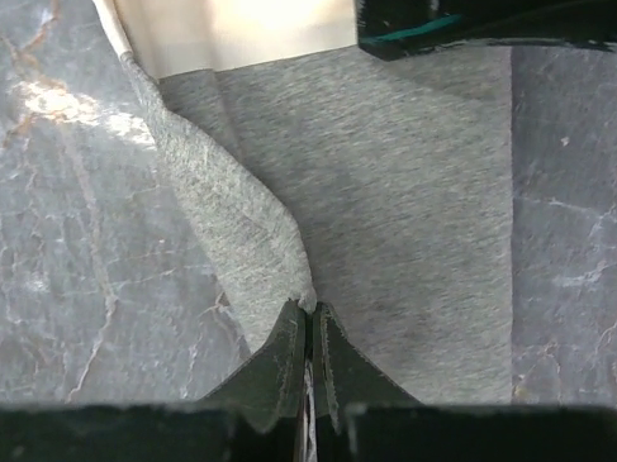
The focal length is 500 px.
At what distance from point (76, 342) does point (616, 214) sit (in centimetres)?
22.5

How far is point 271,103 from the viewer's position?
6.85 inches

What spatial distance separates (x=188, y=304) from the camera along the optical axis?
0.668 feet

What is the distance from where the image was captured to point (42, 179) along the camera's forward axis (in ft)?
0.621

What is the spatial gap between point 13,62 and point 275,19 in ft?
0.309

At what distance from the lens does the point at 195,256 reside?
197 millimetres

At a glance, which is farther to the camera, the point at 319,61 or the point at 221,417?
the point at 319,61

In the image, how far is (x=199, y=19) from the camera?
0.167 metres

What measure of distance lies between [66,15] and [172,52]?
3.9cm

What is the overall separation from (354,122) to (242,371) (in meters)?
0.107

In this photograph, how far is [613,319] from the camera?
7.88 inches

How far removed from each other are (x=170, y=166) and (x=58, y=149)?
0.160 feet

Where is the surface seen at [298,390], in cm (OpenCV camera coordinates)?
(-0.2, 2.9, 8.9)

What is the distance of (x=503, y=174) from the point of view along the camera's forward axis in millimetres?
180

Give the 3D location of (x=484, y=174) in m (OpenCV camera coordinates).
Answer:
(0.064, -0.021, 0.180)

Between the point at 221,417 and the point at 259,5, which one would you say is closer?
the point at 221,417

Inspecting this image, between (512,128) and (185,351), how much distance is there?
0.157 metres

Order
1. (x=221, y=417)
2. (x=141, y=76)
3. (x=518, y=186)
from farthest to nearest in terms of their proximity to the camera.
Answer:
(x=518, y=186), (x=141, y=76), (x=221, y=417)

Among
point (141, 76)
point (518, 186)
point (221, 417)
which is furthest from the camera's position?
point (518, 186)

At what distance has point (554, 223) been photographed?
7.41 inches

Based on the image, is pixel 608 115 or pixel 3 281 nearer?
pixel 608 115

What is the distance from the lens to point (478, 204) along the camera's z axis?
0.184 metres

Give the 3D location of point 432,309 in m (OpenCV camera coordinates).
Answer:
(0.049, 0.031, 0.195)
